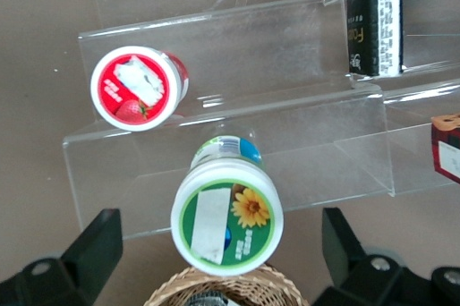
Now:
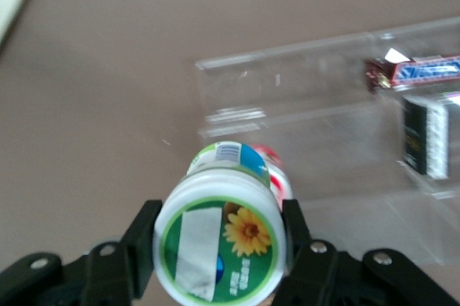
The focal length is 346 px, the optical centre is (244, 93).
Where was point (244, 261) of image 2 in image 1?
moved
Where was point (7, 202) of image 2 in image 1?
out of view
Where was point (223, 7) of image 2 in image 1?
out of view
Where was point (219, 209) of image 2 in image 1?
moved
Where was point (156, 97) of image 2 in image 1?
[39, 6]
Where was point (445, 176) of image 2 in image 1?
[401, 75]
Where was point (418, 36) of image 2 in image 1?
out of view
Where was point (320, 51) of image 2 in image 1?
out of view
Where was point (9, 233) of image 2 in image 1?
out of view
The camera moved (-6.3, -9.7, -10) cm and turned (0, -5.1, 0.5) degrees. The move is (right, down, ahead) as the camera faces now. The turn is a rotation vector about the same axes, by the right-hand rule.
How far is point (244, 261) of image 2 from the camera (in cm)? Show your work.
Match in image 1: it moved, so can't triangulate
Depth ≈ 13.0 cm
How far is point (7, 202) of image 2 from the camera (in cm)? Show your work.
Match in image 1: out of view, so can't triangulate
Depth ≈ 51.1 cm
